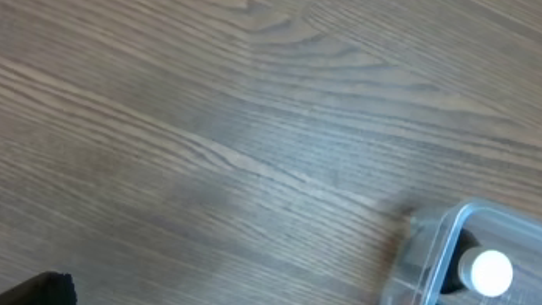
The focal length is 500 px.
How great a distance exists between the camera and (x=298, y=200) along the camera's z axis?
0.423 m

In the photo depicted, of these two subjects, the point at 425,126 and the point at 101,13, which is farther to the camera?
the point at 425,126

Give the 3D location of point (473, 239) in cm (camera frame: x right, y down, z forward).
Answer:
(15.6, 6.7, 37.8)

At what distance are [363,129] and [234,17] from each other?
0.476 ft

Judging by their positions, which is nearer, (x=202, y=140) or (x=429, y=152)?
(x=202, y=140)

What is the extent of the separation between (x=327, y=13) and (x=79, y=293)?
0.301 metres

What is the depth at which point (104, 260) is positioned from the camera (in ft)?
1.314

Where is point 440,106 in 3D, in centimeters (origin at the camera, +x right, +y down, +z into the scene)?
(15.4, -4.2, 44.4)

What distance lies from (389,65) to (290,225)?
0.540ft

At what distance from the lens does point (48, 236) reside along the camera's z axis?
0.396m

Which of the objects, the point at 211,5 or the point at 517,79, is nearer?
the point at 211,5

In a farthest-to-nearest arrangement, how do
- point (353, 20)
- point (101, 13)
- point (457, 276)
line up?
point (353, 20)
point (101, 13)
point (457, 276)

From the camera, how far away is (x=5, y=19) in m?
0.398

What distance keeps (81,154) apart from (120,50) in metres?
0.087

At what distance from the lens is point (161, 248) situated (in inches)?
16.01

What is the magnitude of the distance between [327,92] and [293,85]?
0.099 ft

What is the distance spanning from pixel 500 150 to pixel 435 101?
0.257 feet

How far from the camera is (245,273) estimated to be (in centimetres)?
41.4

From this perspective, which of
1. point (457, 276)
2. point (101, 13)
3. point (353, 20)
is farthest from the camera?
point (353, 20)

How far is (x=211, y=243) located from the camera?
1.351ft

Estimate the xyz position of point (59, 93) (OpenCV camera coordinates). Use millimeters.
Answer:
(-163, -46, 401)

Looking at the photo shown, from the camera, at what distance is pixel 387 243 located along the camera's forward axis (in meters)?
0.432

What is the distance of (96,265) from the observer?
1.312 ft
